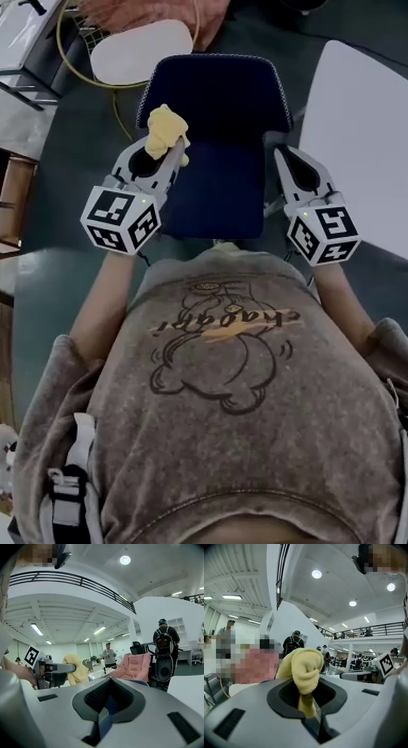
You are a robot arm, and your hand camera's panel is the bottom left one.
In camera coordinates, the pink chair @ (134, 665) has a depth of 116 centimetres.
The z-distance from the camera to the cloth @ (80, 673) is 21 centimetres.
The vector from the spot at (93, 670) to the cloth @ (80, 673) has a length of 436 centimetres.
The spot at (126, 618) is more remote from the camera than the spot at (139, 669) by 153 centimetres.
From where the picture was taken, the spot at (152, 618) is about 214 centimetres away.
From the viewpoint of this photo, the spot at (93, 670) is 420 centimetres away.
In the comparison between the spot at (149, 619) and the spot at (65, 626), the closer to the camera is the spot at (149, 619).
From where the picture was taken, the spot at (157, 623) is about 197 centimetres away.
